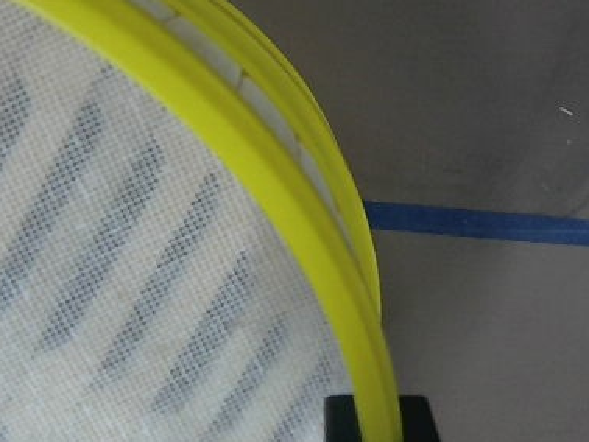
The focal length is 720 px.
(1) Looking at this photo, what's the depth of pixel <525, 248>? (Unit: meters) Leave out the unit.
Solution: 0.253
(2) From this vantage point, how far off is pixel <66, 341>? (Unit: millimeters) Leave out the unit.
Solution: 155
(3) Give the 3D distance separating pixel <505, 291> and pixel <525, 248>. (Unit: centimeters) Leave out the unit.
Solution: 1.8
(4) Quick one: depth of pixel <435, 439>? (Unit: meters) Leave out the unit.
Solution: 0.138
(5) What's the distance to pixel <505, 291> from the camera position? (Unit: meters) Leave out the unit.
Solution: 0.258
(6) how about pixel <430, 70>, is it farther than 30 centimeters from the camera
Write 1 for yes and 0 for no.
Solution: 0
